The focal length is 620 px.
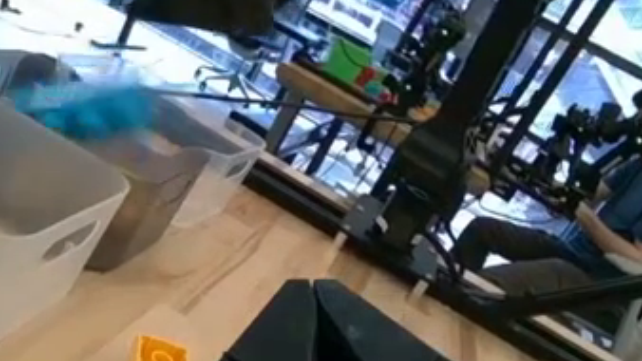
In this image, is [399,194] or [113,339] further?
[399,194]

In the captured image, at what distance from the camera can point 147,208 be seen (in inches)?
16.89

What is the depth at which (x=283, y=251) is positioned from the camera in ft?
2.068

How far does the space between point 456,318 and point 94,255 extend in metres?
0.442

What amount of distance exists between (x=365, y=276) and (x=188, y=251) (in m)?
0.231

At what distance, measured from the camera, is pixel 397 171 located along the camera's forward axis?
724 mm

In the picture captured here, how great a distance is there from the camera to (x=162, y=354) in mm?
347

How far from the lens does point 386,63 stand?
219.0 centimetres

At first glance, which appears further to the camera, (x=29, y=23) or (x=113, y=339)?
(x=29, y=23)

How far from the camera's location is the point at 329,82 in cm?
208.0

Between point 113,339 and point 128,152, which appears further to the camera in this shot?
point 128,152

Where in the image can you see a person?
(639, 196)

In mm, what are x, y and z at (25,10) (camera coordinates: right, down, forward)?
(-2065, -1189, 4145)

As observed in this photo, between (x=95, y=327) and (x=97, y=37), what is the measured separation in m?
4.478

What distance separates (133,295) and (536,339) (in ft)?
1.621

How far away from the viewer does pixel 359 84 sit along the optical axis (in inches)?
85.20

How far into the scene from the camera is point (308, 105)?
2.040 metres

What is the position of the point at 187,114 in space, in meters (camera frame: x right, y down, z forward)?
(-0.168, -0.081, 0.758)
